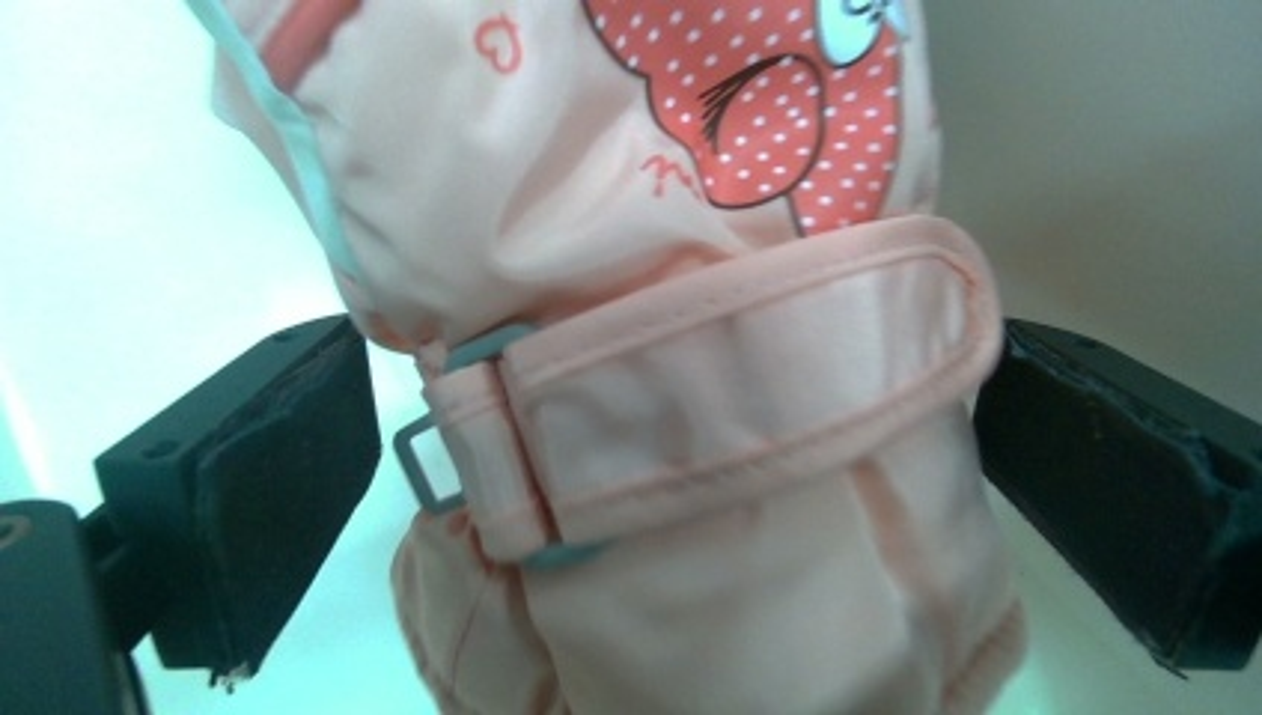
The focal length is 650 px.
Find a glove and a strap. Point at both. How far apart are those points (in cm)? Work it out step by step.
Glove: at (611, 183), depth: about 6.2 cm
Strap: at (715, 388), depth: about 6.2 cm
Offset in the image plane: about 2.2 cm
Depth offset = 6.2 - 6.2 = 0.0 cm
Total distance = sqrt(offset in the image plane^2 + depth offset^2) = sqrt(2.2^2 + 0.0^2) = 2.2 cm
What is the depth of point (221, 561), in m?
0.062
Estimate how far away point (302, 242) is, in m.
0.150
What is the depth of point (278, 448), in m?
0.071
